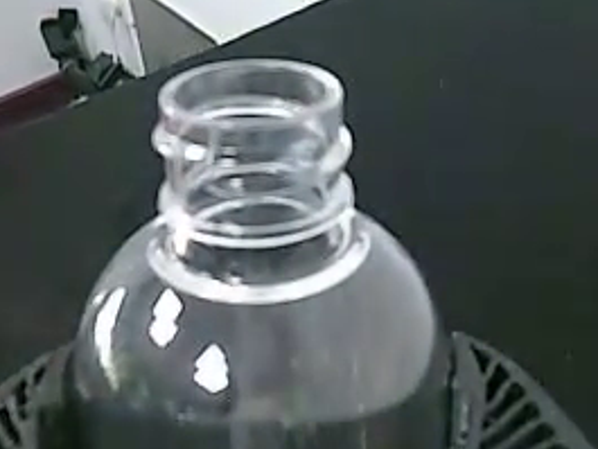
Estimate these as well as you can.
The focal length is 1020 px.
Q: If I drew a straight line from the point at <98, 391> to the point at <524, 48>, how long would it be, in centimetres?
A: Straight line: 35.7 cm.
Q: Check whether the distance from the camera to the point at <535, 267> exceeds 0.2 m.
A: Yes.
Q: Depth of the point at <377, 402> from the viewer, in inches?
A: Close to 4.6 in.
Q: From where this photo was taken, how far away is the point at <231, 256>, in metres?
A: About 0.116 m.
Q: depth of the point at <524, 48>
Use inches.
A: 17.5 in or so.
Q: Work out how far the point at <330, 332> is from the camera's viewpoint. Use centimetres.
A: Close to 11.6 cm.
